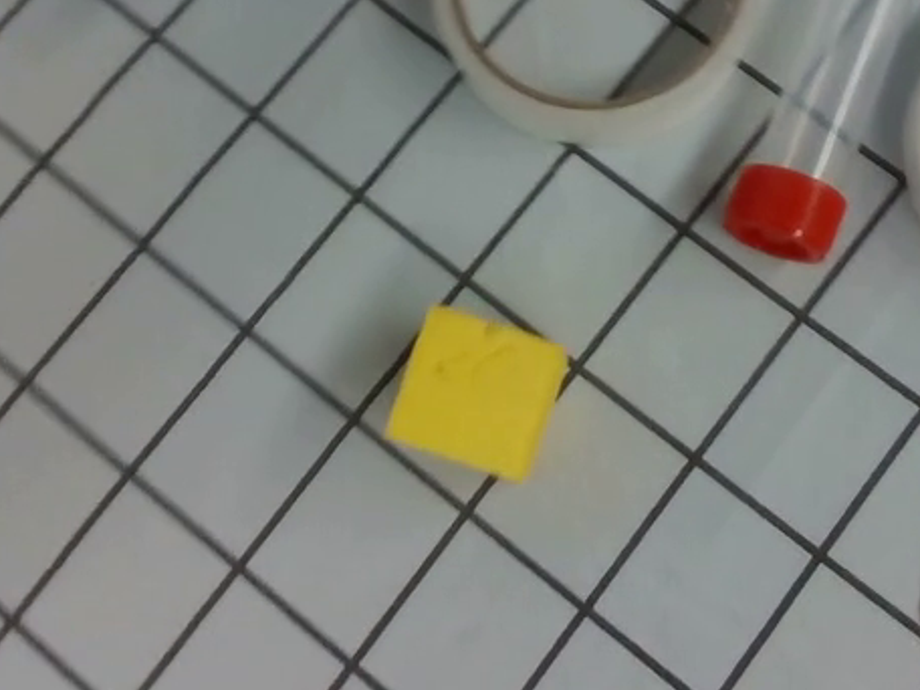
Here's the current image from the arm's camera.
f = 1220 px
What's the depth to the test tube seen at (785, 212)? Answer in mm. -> 304 mm.
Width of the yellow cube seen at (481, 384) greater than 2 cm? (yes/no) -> Yes.
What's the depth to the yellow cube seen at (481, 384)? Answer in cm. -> 29.4 cm.
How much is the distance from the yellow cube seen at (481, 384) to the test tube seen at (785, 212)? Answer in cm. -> 8.6 cm.
